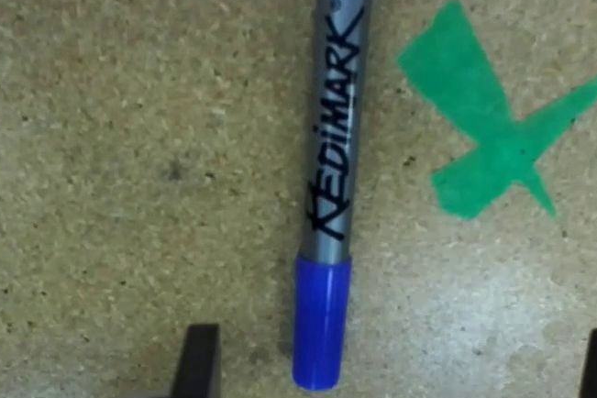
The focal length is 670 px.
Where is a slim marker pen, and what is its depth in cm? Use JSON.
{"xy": [333, 138], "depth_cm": 18.5}
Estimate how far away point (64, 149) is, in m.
0.198
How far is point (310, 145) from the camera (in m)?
0.190
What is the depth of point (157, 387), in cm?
23.1
